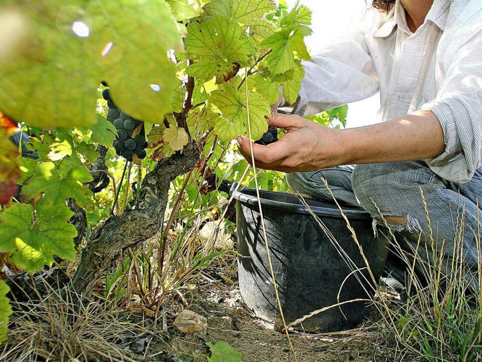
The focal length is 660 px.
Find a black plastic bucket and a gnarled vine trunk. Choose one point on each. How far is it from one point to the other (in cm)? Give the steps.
Black plastic bucket: pixel (306, 260), depth ≈ 159.6 cm
Gnarled vine trunk: pixel (132, 220), depth ≈ 129.8 cm
Gap in the image plane ≈ 39.0 cm
Depth gap = 159.6 − 129.8 = 29.8 cm
Distance = √(gap in the image plane² + depth gap²) = √(39.0² + 29.8²) = 49.1 cm
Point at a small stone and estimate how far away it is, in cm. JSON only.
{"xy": [190, 323], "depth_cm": 145.1}
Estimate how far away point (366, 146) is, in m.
1.34
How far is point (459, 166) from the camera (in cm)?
145.1
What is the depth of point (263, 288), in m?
1.64
